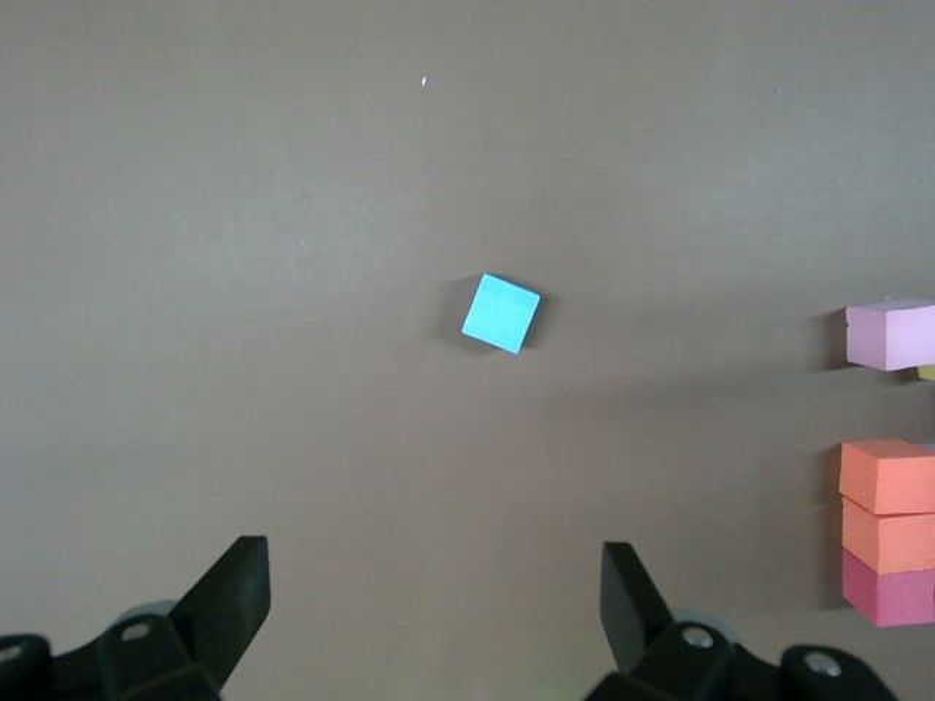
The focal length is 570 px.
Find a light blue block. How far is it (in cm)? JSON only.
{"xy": [501, 313], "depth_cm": 54.9}
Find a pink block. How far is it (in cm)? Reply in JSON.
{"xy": [891, 335], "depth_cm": 54.3}
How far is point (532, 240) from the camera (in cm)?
59.4
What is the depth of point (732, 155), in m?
0.57
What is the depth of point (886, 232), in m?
0.58
